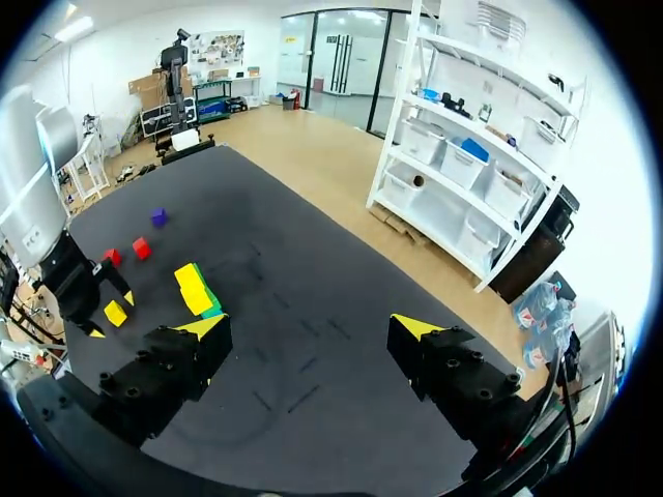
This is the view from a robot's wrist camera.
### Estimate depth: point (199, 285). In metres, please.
About 0.25 meters.

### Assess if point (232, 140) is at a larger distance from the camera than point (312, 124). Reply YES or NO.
NO.

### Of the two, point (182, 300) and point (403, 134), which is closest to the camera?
Point (182, 300).

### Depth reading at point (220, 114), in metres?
About 2.94 meters.

